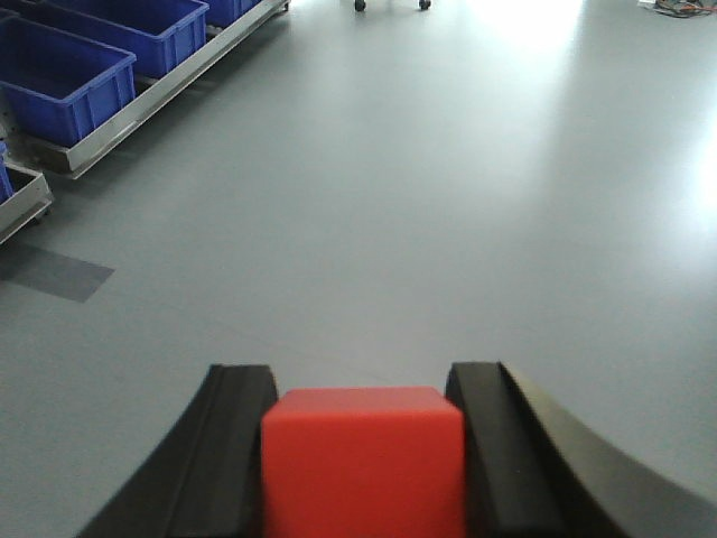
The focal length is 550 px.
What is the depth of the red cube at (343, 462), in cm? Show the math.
Physical size ≈ 3.6 cm
Edges: (262, 462), (464, 462)
Size in the image = 464 - 262 = 202 px
Distance from the camera = focal length × physical size / size in the image = 550 × 3.6 / 202 = 9.8 cm
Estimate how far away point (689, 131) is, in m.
2.022
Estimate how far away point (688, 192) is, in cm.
175.5
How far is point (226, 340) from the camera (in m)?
1.378
